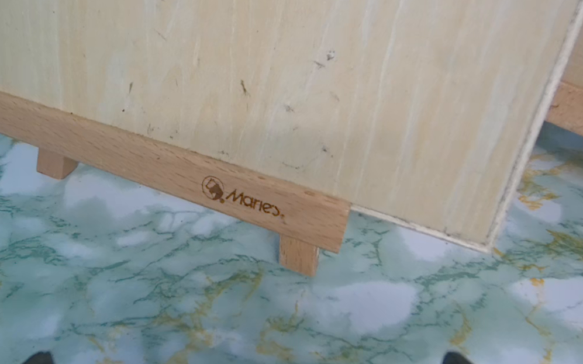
Q1. Estimate the extra distance from the camera to the surface at (x=2, y=188) compared with the surface at (x=458, y=361). [centimeters]
A1. 11.6

Q2. farther from camera: the surface at (x=83, y=198) or the surface at (x=525, y=188)?
A2. surface at (x=525, y=188)

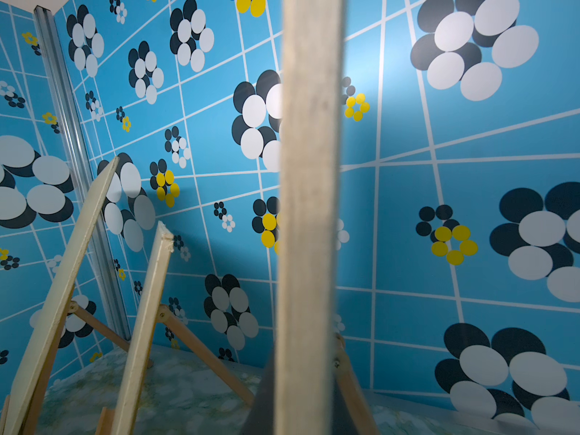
Q3. Estimate the extra distance from the camera to the surface at (x=88, y=167) compared with the surface at (x=277, y=67). [centimeters]
A3. 32.3

Q4. farther from camera: the surface at (x=512, y=387) or the surface at (x=156, y=190)?
A4. surface at (x=156, y=190)

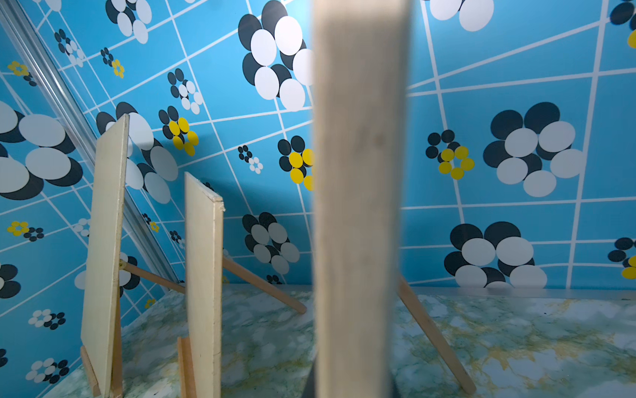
Q5. Estimate the extra distance from the camera to the surface at (x=106, y=294) compared with the surface at (x=493, y=65). [centimeters]
A5. 16.1

Q6. farther from camera: the surface at (x=168, y=259) or the surface at (x=416, y=119)?
A6. surface at (x=168, y=259)

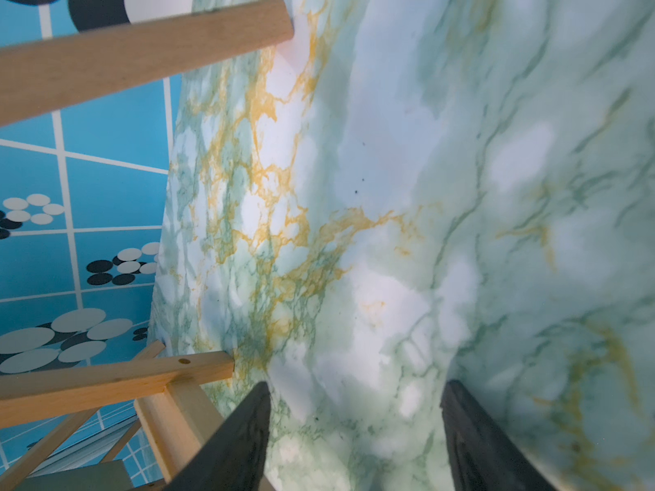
Q7. Estimate the extra distance from the camera to the surface at (x=182, y=335) compared with the surface at (x=286, y=85). [centimeters]
A7. 18.5

Q8. farther from camera: the surface at (x=634, y=306) or the surface at (x=286, y=241)?
A8. surface at (x=286, y=241)

